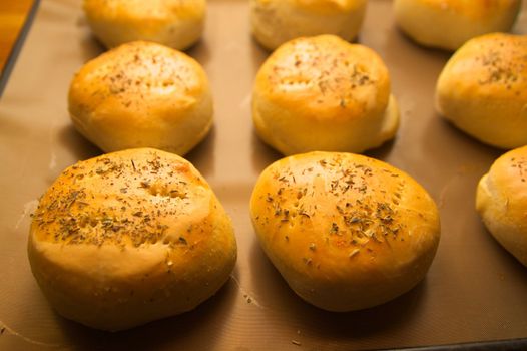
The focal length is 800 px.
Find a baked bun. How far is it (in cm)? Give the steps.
Pixel: (130, 239)
Edges: (30, 255), (230, 225)
Span in the image = √((230 − 30)² + (255 − 225)²) = 202 px
Physical span ≈ 8.0 cm
Distance from the camera = focal length × physical span / span in the image = 800 × 8.0 / 202 = 31.7 cm
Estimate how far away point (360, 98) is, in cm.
37.6
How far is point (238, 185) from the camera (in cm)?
37.8
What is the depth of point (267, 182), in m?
0.346
